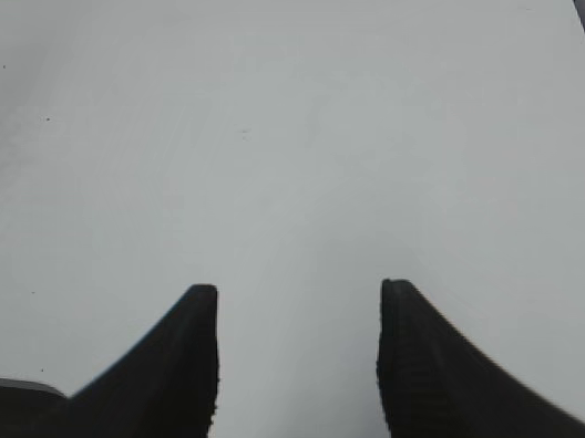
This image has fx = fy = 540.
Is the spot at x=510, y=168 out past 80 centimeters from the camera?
no

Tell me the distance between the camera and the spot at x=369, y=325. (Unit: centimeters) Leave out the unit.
36.7

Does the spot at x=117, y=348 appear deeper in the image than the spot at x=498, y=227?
no

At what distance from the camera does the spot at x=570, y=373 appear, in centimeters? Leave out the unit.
35.0

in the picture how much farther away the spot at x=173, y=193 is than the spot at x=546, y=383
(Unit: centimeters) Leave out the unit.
8.5

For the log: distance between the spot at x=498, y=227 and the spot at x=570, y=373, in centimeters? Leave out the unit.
11.5

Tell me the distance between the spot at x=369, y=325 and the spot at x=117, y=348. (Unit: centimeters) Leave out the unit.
16.5

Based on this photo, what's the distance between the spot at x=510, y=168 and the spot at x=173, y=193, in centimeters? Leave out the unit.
27.6

